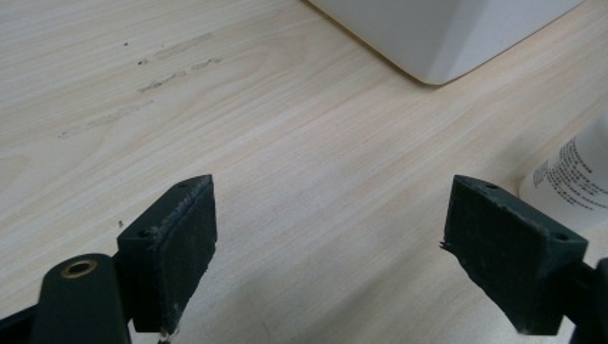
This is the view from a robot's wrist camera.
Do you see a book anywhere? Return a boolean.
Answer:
false
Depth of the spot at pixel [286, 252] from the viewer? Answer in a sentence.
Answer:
I'd estimate 12.8 centimetres.
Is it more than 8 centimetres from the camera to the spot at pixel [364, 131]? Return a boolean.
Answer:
true
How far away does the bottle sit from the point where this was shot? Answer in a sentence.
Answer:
The depth is 11.4 centimetres.
